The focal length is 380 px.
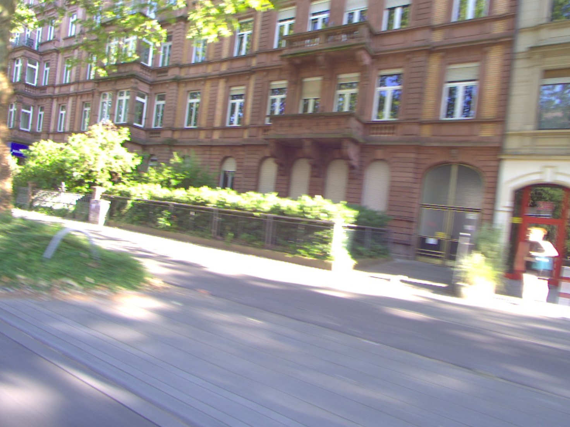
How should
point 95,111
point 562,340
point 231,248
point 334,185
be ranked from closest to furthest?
point 562,340 < point 231,248 < point 334,185 < point 95,111

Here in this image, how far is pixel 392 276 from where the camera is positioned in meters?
10.7

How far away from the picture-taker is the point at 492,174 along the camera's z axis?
1378 cm

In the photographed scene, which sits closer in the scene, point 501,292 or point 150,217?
point 501,292

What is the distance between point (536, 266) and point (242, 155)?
15120 mm

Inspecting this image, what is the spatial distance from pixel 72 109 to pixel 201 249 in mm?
24426

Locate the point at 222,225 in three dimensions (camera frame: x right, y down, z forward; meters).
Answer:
(-2.17, 0.41, 13.39)

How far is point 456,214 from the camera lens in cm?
1468

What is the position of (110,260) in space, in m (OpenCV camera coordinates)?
(-2.88, 0.75, 6.45)

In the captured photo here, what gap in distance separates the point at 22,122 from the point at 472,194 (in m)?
37.2

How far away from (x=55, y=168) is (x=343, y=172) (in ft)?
47.1

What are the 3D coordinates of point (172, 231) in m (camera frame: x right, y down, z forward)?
(-4.11, 0.64, 14.22)

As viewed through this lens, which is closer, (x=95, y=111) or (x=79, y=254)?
(x=79, y=254)

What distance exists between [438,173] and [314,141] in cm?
535

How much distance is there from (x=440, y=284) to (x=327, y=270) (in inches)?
122

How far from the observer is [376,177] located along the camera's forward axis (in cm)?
1627

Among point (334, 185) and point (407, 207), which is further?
point (334, 185)

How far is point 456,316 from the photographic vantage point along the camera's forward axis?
22.0ft

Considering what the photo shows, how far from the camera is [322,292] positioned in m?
7.46

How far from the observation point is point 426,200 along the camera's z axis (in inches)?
607

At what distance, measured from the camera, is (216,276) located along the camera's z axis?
805 centimetres

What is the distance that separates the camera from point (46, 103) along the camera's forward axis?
32611 millimetres

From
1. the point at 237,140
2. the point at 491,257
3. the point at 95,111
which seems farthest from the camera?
the point at 95,111
